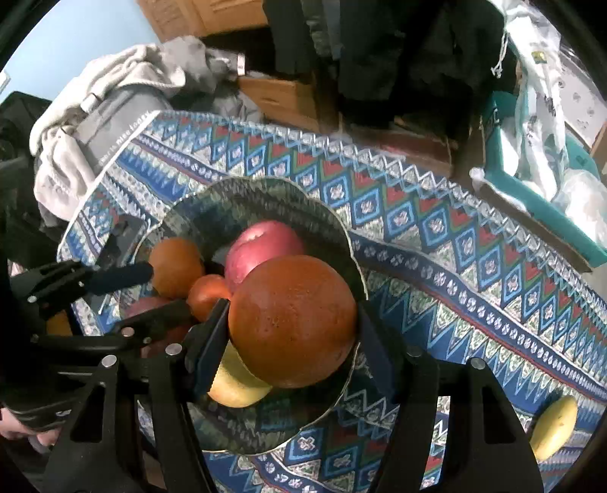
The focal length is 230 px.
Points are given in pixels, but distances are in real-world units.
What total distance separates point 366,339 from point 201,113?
40.3cm

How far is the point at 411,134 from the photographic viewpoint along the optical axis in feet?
1.76

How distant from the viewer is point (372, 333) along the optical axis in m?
0.09

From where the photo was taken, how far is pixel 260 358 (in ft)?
0.30

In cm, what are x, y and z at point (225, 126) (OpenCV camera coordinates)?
(-9.9, -17.2, 29.8)

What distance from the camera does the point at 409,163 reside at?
0.21 m

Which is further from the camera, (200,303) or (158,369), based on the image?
(200,303)

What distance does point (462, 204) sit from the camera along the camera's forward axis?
174mm

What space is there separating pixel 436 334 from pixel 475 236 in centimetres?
9.4

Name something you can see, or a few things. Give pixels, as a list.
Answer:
- bowl [265,193]
- yellow fruit [553,427]

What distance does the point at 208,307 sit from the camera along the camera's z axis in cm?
17.3

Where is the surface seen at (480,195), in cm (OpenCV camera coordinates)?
(29.0, -7.7, 27.2)

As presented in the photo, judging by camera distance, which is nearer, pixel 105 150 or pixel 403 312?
pixel 403 312

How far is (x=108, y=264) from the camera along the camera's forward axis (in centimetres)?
26.6

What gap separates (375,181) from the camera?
21.9 centimetres

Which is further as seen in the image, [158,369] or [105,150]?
[105,150]

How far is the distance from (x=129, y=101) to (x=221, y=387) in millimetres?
547

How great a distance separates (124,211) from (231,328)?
1.138 ft
